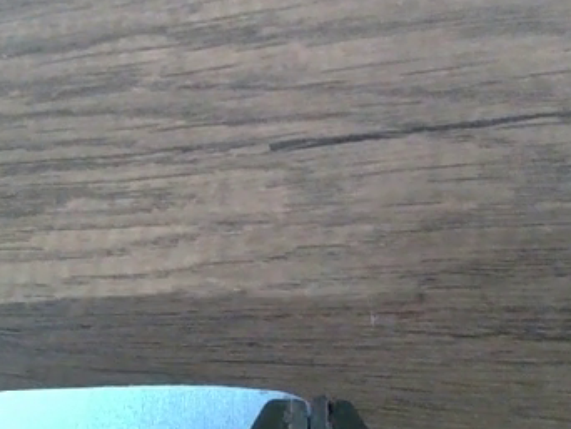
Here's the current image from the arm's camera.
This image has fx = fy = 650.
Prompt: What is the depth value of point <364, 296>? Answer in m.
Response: 0.123 metres

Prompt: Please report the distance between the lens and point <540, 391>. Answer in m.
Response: 0.109 metres

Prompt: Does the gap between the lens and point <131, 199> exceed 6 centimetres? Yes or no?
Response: Yes

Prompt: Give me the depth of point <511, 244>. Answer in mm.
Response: 116 millimetres

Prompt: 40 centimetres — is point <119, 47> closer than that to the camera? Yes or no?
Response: Yes

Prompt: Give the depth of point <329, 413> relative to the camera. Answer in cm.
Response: 8.9 centimetres

